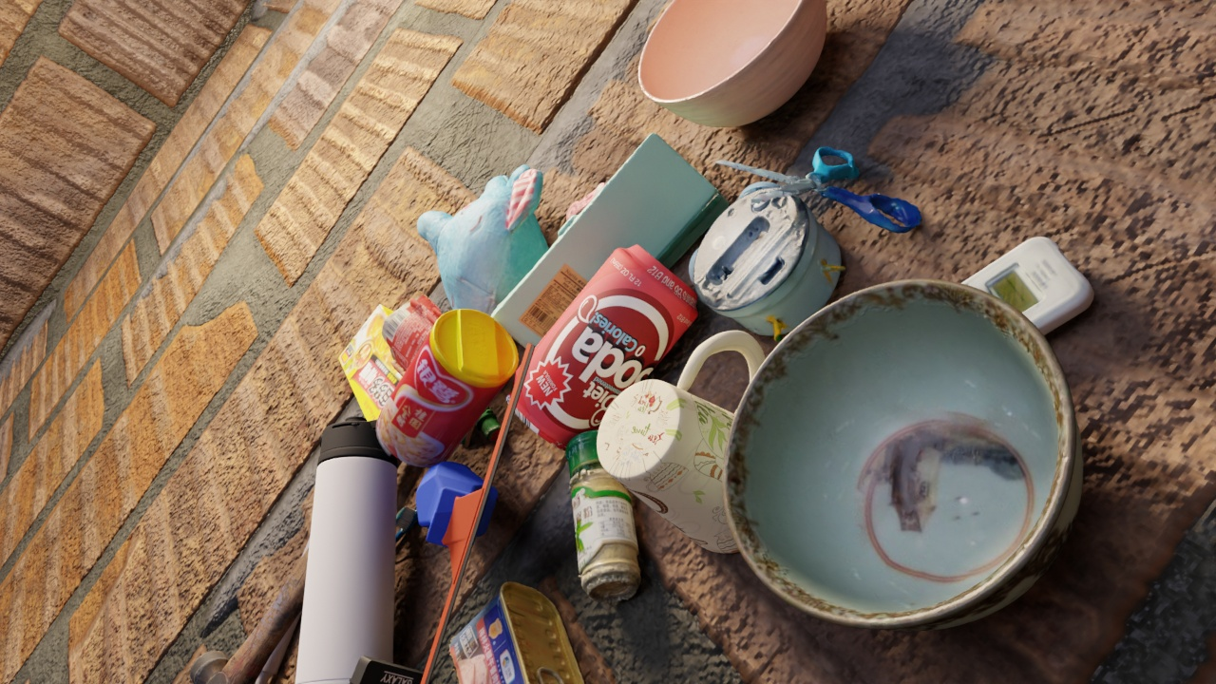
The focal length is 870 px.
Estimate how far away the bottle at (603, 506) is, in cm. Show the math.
Edge pixels: (594, 431), (613, 603)
Physical span ≈ 11.2 cm
Span in pixels = sqrt((613 - 594)^2 + (603 - 431)^2) = 173 px
Distance from the camera = focal length * physical span / span in pixels = 870 * 11.2 / 173 = 56.3 cm
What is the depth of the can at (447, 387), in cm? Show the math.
Edge pixels: (492, 318), (403, 462)
Physical span ≈ 12.8 cm
Span in pixels = sqrt((492 - 403)^2 + (462 - 318)^2) = 169 px
Distance from the camera = focal length * physical span / span in pixels = 870 * 12.8 / 169 = 65.9 cm
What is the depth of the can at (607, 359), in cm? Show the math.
Edge pixels: (667, 268), (532, 431)
Physical span ≈ 15.0 cm
Span in pixels = sqrt((667 - 532)^2 + (431 - 268)^2) = 212 px
Distance from the camera = focal length * physical span / span in pixels = 870 * 15.0 / 212 = 61.6 cm
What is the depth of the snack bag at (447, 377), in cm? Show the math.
Edge pixels: (493, 317), (402, 461)
Physical span ≈ 14.4 cm
Span in pixels = sqrt((493 - 402)^2 + (461 - 317)^2) = 170 px
Distance from the camera = focal length * physical span / span in pixels = 870 * 14.4 / 170 = 73.7 cm
